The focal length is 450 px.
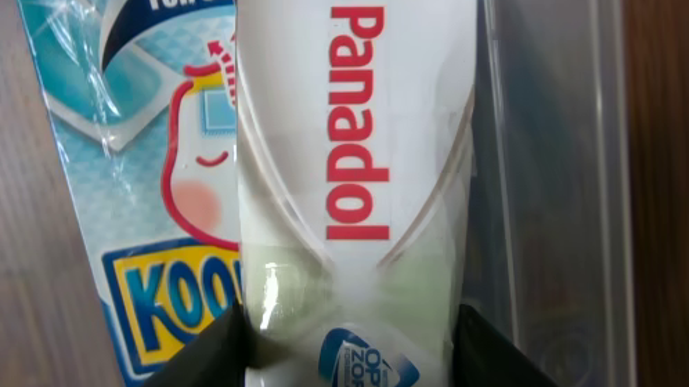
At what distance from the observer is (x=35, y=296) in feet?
0.55

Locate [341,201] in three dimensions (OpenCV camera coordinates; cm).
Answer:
(-0.1, 0.1, 8.3)

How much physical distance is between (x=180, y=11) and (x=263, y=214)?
83 millimetres

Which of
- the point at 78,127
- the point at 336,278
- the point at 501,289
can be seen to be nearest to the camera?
the point at 336,278

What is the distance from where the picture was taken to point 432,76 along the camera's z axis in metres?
0.08

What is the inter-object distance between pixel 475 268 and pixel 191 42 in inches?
5.23

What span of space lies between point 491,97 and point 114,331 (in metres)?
0.15

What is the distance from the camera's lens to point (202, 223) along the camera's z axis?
0.463 ft

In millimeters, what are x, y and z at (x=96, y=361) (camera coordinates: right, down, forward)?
(-96, 65, 176)

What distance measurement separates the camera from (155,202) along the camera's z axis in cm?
14.0

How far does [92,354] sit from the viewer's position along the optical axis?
17.5 cm

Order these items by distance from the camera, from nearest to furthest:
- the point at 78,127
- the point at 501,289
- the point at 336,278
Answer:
the point at 336,278, the point at 78,127, the point at 501,289

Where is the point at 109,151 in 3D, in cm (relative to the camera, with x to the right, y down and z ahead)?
(-7.1, -1.3, 13.7)

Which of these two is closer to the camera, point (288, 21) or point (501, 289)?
point (288, 21)

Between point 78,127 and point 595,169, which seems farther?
point 595,169

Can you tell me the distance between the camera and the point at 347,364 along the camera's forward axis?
0.08m

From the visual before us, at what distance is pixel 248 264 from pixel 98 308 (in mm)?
117

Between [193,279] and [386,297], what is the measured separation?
0.272 ft

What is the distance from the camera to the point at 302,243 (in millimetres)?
83

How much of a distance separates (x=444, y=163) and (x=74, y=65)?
0.11 metres

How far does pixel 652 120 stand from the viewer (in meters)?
0.18

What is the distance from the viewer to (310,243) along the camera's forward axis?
0.273 feet

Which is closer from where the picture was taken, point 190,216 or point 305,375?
point 305,375
